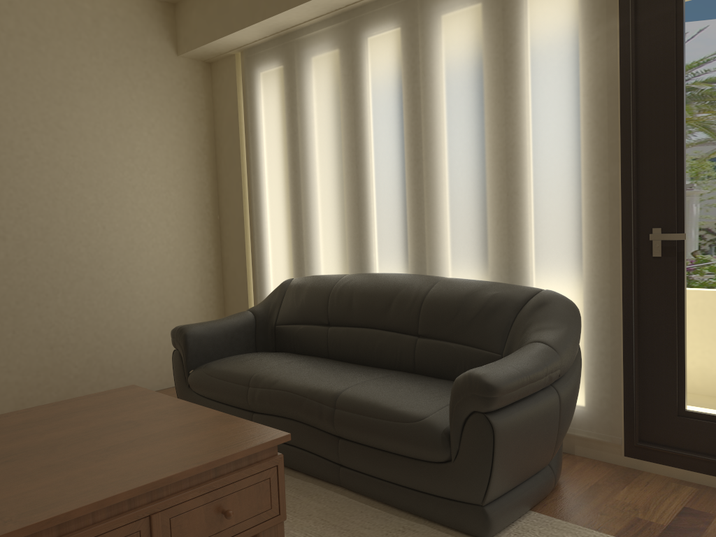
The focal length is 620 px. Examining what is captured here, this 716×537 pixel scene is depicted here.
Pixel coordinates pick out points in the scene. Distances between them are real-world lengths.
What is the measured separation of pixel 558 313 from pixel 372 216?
1.50 metres

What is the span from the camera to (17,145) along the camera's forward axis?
160 inches

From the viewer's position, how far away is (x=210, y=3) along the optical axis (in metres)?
4.53

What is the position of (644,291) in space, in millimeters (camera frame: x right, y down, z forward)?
(1334, 106, 2889)

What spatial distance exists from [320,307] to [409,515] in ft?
4.88

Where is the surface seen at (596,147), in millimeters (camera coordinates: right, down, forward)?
(1135, -577, 2948)

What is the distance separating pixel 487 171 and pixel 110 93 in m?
2.85

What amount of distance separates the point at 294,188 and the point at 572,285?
2.17 m

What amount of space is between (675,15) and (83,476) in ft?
9.67

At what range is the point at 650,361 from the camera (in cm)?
289

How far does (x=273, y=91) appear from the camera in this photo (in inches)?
179

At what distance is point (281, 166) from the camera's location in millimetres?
4557

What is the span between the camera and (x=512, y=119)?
3240mm

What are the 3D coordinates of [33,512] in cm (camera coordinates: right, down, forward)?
(-87, 65, 166)

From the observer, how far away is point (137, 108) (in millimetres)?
4657

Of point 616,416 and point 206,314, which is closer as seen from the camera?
point 616,416

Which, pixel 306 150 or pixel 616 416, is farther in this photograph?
pixel 306 150

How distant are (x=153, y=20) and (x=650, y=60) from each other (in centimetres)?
361

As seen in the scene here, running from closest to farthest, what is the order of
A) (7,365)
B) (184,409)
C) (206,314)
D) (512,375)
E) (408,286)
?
(512,375) → (184,409) → (408,286) → (7,365) → (206,314)

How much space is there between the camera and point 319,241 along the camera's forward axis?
4339 millimetres

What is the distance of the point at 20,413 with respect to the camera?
8.57ft

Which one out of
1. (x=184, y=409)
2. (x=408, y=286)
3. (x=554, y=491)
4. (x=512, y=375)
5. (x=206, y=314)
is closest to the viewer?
(x=512, y=375)

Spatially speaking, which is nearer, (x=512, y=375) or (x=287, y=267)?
(x=512, y=375)
